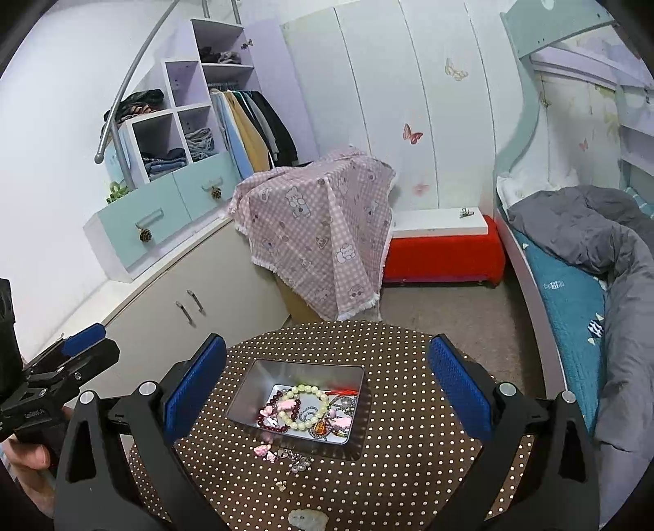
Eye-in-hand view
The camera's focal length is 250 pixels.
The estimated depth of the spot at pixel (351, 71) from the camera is 1185 millimetres.
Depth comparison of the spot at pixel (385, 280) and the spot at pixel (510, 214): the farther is the spot at pixel (385, 280).
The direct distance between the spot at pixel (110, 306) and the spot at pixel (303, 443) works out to 806 millimetres.
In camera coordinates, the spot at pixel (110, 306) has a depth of 607 millimetres.
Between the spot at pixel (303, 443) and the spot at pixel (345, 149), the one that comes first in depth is the spot at pixel (303, 443).
